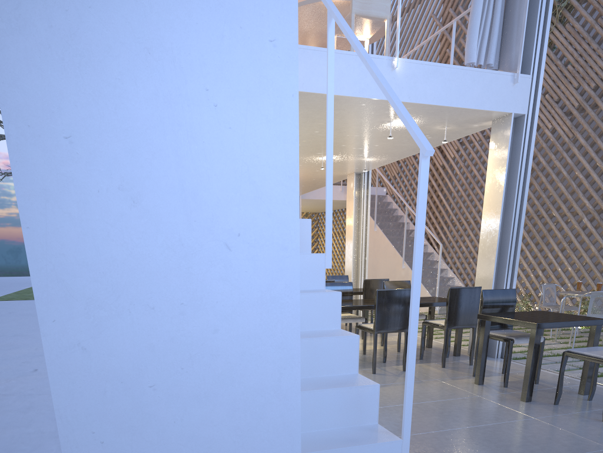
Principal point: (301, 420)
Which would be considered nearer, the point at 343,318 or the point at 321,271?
the point at 321,271

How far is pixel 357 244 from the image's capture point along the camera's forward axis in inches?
170

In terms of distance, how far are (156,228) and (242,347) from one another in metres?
0.10

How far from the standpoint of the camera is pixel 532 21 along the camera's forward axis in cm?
231

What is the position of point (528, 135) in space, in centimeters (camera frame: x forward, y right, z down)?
(245, 115, -144)

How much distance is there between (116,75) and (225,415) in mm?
240

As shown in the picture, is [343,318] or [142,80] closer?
[142,80]

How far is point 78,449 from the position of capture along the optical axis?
370 mm

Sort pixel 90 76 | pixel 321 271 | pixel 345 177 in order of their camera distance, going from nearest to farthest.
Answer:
pixel 90 76, pixel 321 271, pixel 345 177

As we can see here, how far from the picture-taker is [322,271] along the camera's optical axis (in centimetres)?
129

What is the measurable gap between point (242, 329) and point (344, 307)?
2220mm

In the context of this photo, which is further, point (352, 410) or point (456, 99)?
point (456, 99)

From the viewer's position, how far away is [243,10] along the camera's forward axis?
1.04 feet

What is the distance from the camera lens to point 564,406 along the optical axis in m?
1.92

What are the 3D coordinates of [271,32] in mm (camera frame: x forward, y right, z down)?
(328, -20, -263)

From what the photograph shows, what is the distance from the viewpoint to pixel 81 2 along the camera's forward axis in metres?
0.29

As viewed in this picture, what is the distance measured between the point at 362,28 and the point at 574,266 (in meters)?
4.36

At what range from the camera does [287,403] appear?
0.41 meters

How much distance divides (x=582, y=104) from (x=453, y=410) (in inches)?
140

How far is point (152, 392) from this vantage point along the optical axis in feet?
1.23

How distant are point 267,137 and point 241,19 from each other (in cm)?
7

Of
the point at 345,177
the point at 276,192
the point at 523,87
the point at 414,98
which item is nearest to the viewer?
the point at 276,192

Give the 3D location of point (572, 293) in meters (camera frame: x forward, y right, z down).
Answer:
(3.21, 1.80, -0.85)
